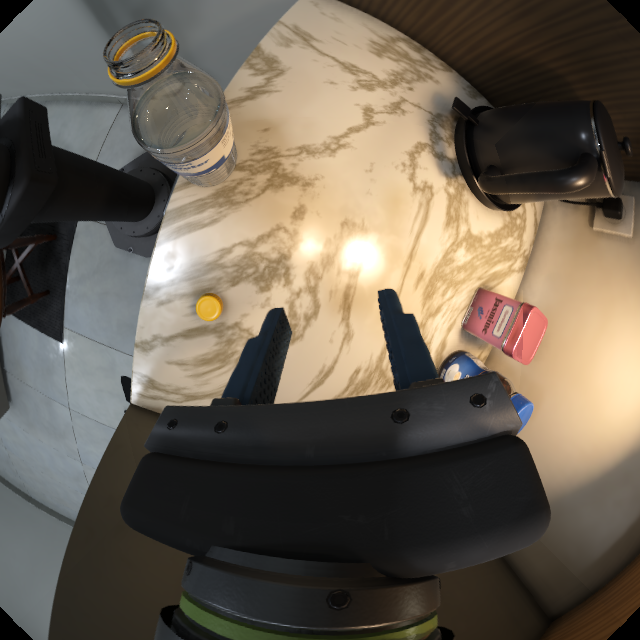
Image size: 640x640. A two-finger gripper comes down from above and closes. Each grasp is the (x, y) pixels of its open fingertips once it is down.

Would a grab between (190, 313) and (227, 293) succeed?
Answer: Yes

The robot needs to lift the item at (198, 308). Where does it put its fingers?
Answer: [[191, 294], [228, 317]]

